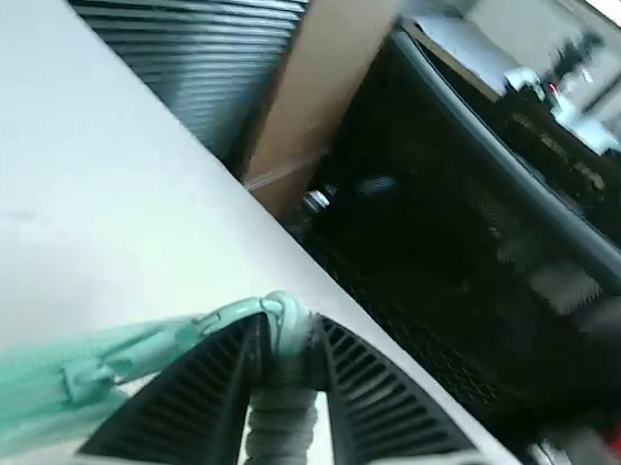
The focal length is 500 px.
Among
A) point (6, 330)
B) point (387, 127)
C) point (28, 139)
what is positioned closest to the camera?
point (6, 330)

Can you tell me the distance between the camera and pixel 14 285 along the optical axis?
13.19 inches

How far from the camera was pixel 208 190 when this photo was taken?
19.17 inches

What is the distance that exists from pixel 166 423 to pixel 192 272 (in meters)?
0.331

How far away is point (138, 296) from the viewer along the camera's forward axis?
37.4 cm

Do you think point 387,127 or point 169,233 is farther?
point 387,127

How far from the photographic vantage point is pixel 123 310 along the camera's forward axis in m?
0.361

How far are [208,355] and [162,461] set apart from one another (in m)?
0.032

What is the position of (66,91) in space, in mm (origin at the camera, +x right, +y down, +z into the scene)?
(-235, -136, 487)

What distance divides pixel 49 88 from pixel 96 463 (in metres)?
0.483

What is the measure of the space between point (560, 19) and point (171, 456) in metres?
2.406

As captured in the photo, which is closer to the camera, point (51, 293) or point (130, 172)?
point (51, 293)

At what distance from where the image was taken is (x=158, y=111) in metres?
0.535

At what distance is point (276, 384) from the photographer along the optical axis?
0.129 m

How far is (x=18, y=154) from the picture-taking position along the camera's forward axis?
1.341 ft

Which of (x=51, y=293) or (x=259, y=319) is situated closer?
(x=259, y=319)

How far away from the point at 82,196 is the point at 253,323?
338mm

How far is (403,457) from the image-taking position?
84 millimetres

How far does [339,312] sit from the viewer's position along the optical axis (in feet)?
1.517

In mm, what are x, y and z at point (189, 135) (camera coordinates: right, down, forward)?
(-128, -103, 531)

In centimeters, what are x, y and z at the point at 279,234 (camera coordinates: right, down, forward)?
(-3.1, 0.2, 49.4)

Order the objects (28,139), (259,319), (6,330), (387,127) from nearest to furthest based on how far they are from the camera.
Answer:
(259,319), (6,330), (28,139), (387,127)

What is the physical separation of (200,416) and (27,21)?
576 mm
